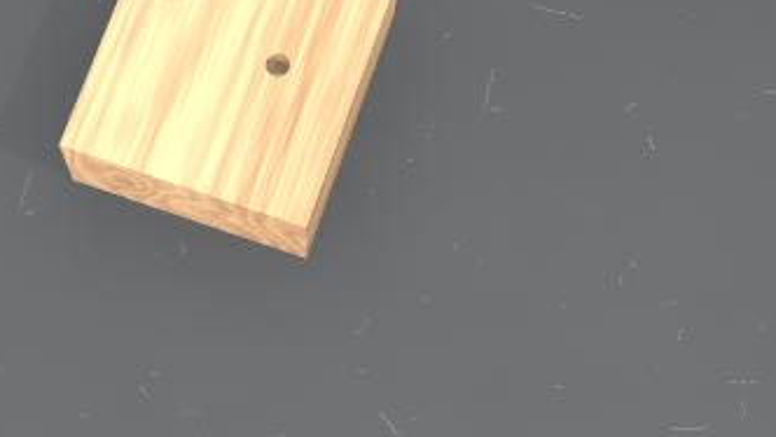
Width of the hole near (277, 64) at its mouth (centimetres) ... 0.8
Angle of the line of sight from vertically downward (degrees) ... 17
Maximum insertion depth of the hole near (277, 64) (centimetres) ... 1.4
